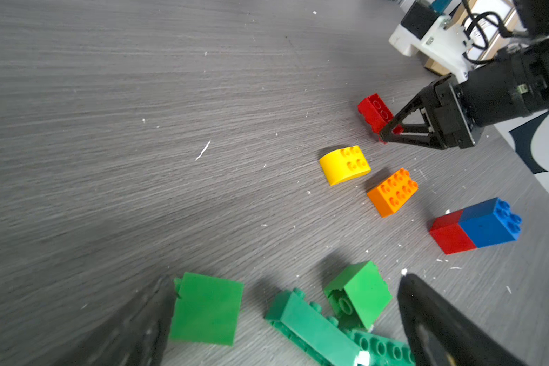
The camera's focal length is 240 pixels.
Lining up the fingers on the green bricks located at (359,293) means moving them 2.4 inches to the right and 3.4 inches down.
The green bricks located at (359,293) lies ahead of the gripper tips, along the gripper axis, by 2.3 inches.
